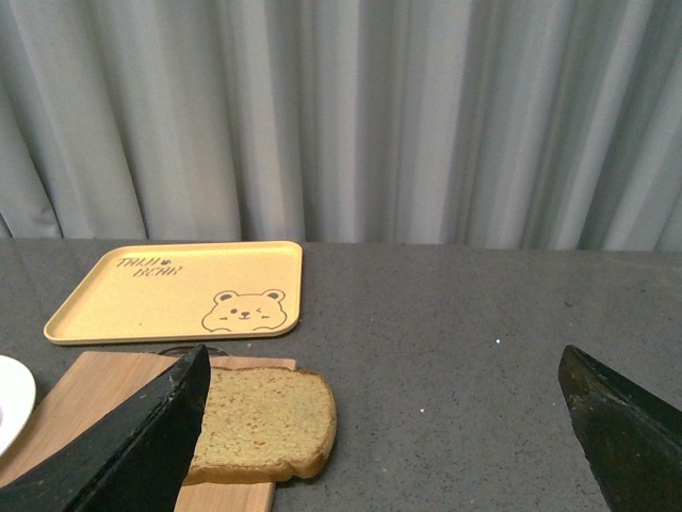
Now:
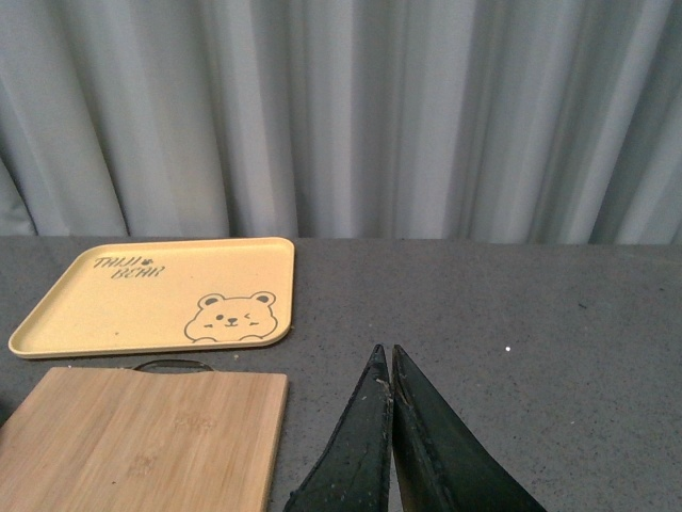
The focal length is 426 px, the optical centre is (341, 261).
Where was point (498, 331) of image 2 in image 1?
[489, 325]
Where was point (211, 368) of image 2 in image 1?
[227, 354]
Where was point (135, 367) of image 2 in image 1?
[158, 352]
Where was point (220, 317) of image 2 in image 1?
[234, 311]
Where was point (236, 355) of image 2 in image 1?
[249, 344]
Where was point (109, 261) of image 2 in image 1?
[130, 261]
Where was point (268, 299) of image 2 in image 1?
[277, 295]
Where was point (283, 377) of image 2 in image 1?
[293, 361]
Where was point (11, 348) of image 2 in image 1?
[46, 335]
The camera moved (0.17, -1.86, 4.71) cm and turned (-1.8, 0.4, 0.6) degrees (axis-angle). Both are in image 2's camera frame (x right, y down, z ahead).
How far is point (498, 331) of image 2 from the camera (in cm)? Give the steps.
In image 1: (489, 325)
Lens distortion: small
With the camera's turn undone = (489, 325) rotated by (1.8, -0.4, -0.6) degrees = (486, 310)
Disparity in y = 310 - 331 = -21 px
Pixels from centre = 310 - 261 = 49 px
Depth = (focal length * move down - pixels from centre * move ahead) / disparity = (426 * (-1.86) - 49 * 4.71) / (-21) = (-792.36 - 230.79) / (-21) = -1023.15 / (-21) = 48.7 cm
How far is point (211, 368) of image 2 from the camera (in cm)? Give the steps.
In image 1: (227, 354)
Lens distortion: small
With the camera's turn undone = (227, 354) rotated by (1.8, -0.4, -0.6) degrees = (225, 341)
Disparity in y = 341 - 368 = -27 px
Pixels from centre = 341 - 261 = 80 px
Depth = (focal length * move down - pixels from centre * move ahead) / disparity = (426 * (-1.86) - 80 * 4.71) / (-27) = (-792.36 - 376.8) / (-27) = -1169.16 / (-27) = 43.3 cm
